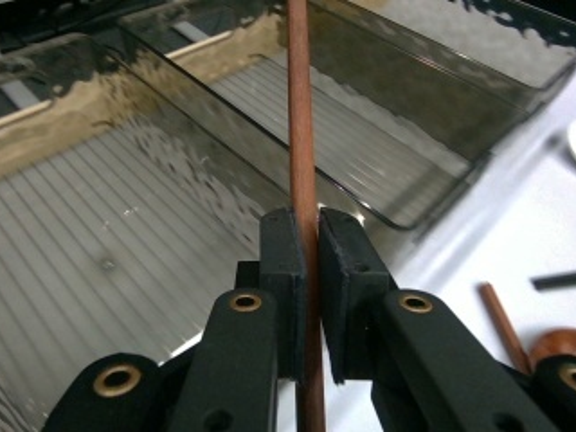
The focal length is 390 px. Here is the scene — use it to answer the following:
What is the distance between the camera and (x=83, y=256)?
0.798ft

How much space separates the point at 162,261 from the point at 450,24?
0.402 meters

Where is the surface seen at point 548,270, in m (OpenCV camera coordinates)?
(0.183, 0.039, 0.281)

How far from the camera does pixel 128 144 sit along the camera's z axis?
308 millimetres

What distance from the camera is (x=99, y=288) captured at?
0.758 feet

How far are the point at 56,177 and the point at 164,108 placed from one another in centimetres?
10.8

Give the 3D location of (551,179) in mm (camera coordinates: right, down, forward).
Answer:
(226, -32, 342)

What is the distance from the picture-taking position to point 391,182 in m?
0.316

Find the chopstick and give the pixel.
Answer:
(301,116)

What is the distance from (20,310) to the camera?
216 millimetres

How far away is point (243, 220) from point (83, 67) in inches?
6.68

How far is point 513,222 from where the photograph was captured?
1.005 ft

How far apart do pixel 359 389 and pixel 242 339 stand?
0.180m

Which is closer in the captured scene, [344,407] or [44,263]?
[344,407]

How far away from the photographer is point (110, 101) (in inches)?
11.73

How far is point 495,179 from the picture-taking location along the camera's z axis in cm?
33.4

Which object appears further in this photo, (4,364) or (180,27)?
(180,27)

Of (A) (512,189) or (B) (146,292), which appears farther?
(A) (512,189)
